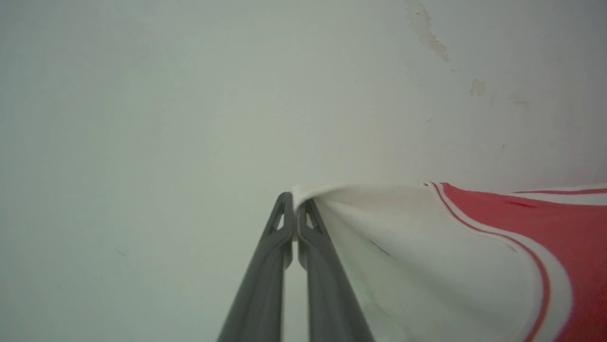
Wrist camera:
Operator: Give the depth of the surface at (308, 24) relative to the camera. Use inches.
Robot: 11.7
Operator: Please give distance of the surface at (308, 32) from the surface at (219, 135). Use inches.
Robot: 6.9
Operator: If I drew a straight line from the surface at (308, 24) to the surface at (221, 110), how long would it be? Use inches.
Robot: 6.2
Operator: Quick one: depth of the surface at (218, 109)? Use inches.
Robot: 11.9
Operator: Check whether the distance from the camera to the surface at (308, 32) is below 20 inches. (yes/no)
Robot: yes
